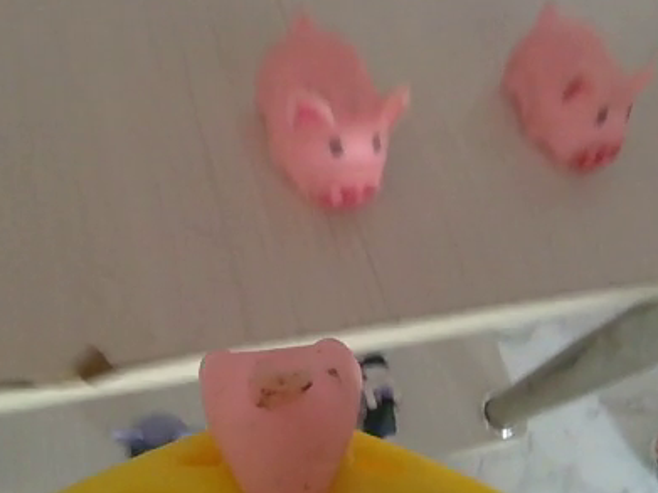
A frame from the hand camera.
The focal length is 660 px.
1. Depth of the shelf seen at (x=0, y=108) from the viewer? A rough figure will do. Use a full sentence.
From the lens, the shelf seen at (x=0, y=108) is about 16 cm away.
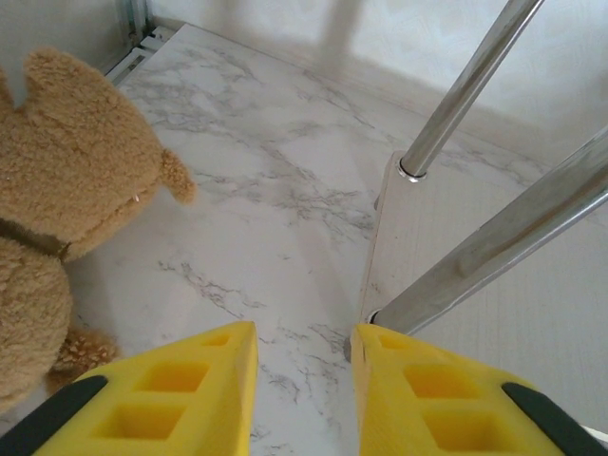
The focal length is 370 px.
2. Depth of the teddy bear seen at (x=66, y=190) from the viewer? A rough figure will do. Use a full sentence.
From the lens, the teddy bear seen at (x=66, y=190) is about 24 cm away.
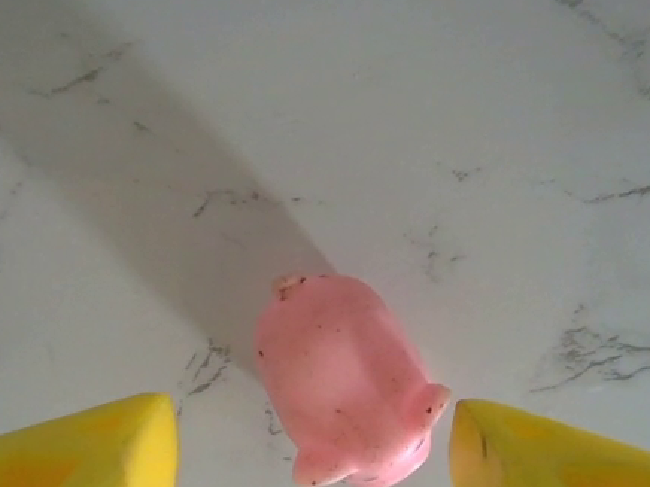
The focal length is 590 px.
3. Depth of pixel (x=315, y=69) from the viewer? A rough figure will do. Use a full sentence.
From the lens, pixel (x=315, y=69) is about 13 cm away.
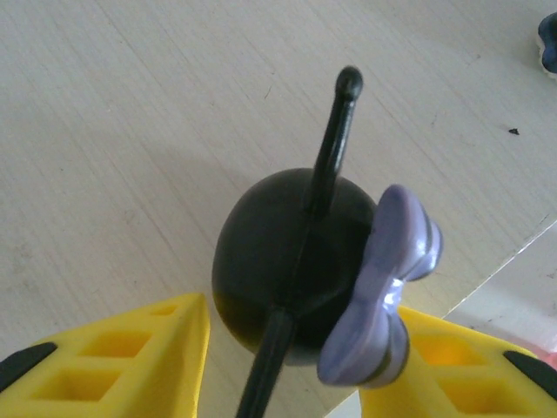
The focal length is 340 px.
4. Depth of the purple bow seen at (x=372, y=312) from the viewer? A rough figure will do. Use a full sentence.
From the lens, the purple bow seen at (x=372, y=312) is about 6 cm away.
